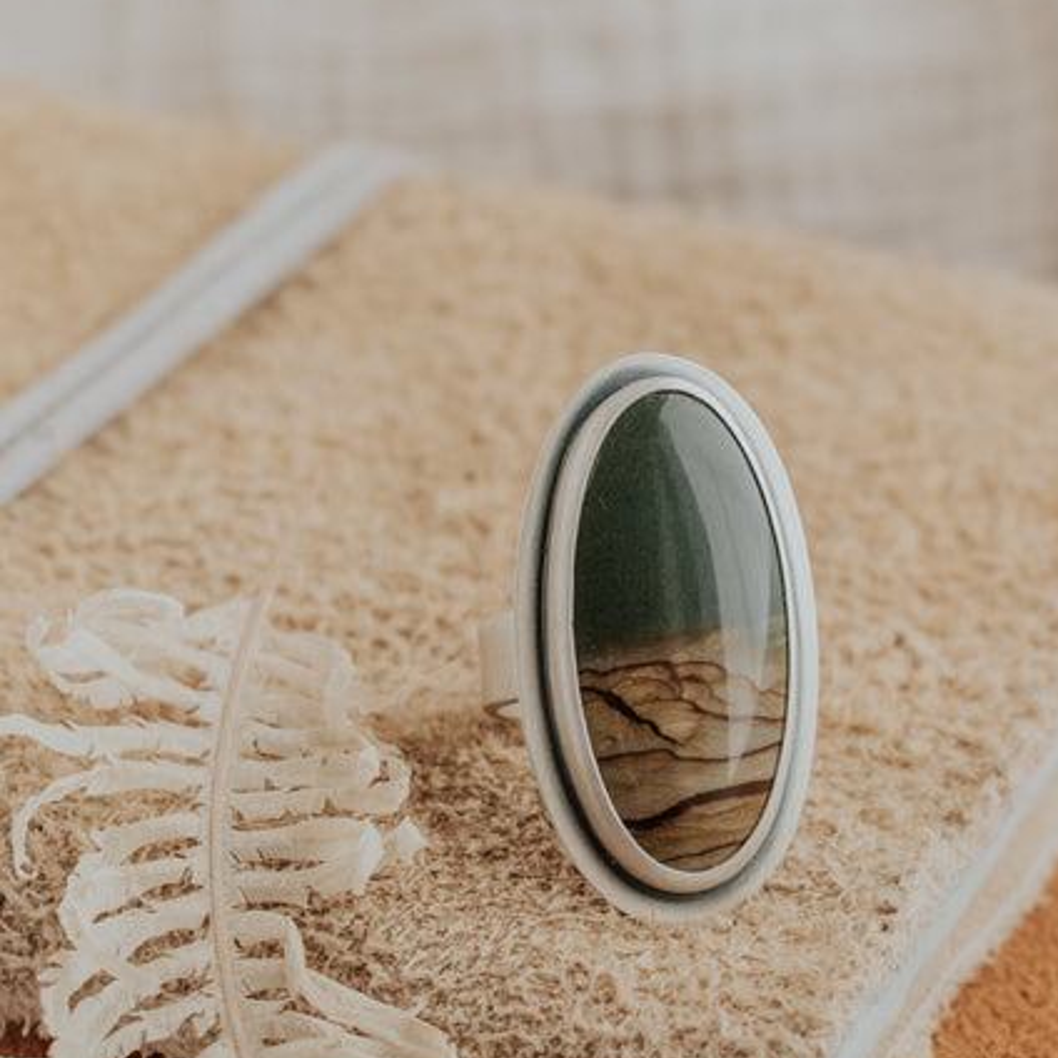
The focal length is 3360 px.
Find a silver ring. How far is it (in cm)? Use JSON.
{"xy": [664, 640], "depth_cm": 21.8}
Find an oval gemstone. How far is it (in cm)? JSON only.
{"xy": [679, 630], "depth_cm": 21.9}
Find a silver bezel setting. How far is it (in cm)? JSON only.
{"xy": [560, 655], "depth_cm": 21.8}
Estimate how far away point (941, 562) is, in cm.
26.6
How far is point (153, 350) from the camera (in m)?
0.283
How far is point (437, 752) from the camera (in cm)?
23.9
